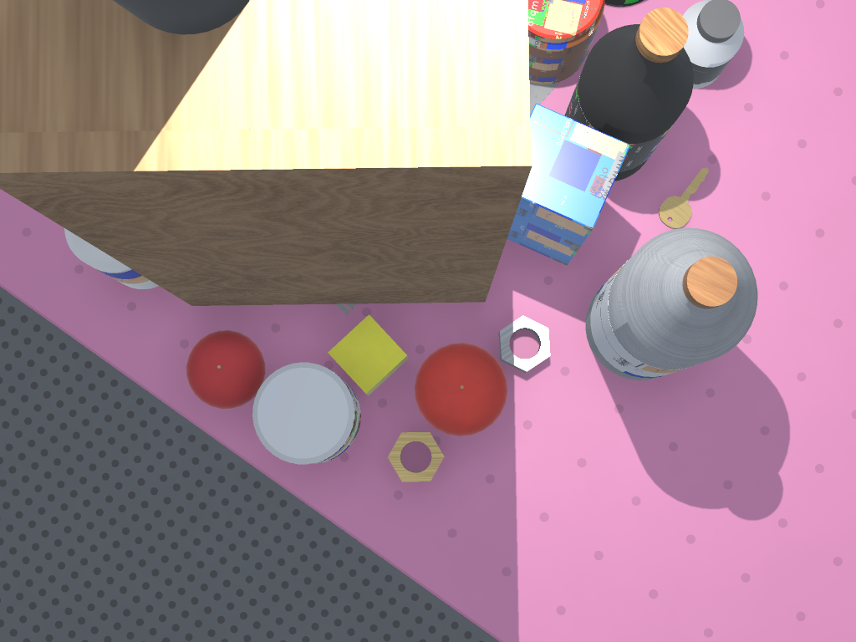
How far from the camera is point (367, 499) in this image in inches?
46.94

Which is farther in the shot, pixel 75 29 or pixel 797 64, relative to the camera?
pixel 797 64

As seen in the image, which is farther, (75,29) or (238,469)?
(238,469)

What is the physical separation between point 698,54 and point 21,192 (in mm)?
616

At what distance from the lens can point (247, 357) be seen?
1153 millimetres

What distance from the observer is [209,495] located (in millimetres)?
1969

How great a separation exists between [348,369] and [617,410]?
0.717 feet

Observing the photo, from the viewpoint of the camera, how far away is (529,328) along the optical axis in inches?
46.58

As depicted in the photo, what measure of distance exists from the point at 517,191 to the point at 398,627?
1.340 m

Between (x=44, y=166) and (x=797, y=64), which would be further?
(x=797, y=64)

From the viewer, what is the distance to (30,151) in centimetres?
63.5

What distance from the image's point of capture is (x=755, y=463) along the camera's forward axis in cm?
119.4

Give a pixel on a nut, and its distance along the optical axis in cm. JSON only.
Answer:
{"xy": [397, 456], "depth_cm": 117.5}

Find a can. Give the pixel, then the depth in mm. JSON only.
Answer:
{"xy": [306, 414], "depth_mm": 1088}

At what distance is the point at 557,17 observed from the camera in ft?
3.580

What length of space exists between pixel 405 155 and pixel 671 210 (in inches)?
24.02

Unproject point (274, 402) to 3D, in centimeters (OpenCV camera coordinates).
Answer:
(-11.1, 5.9, 108.9)

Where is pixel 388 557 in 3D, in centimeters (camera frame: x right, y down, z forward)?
(-3.1, 18.7, 118.8)

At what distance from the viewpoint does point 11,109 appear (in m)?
0.637
